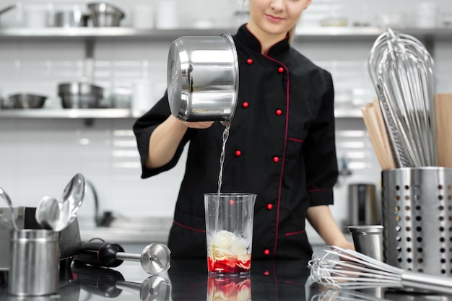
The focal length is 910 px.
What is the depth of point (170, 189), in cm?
423.6
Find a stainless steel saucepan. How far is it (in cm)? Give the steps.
Position in the image: (203, 78)
Endpoints: (203, 37), (203, 120)
Size in pixels = 120 − 37 = 83 px
Actual size ≈ 14.9 cm
Depth = focal length × actual size ÷ size in pixels = 910 × 14.9 ÷ 83 = 163.4 cm
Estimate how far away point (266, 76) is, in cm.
235.6
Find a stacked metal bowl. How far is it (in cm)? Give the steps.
Position in the image: (79, 95)
Endpoints: (58, 93), (102, 97)
Size in pixels = √((102 − 58)² + (97 − 93)²) = 44 px
Actual size ≈ 19.4 cm
Depth = focal length × actual size ÷ size in pixels = 910 × 19.4 ÷ 44 = 401.2 cm
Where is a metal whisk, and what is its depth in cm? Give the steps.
Position in the image: (406, 96)
Endpoints: (388, 28), (419, 165)
Size in pixels = √((419 − 388)² + (165 − 28)²) = 140 px
Actual size ≈ 25.2 cm
Depth = focal length × actual size ÷ size in pixels = 910 × 25.2 ÷ 140 = 163.8 cm
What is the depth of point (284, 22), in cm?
217.3
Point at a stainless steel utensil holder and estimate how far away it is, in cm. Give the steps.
Position in the image: (34, 263)
Endpoints: (31, 295), (37, 229)
Size in pixels = √((37 − 31)² + (295 − 229)²) = 66 px
Actual size ≈ 10.2 cm
Depth = focal length × actual size ÷ size in pixels = 910 × 10.2 ÷ 66 = 140.6 cm
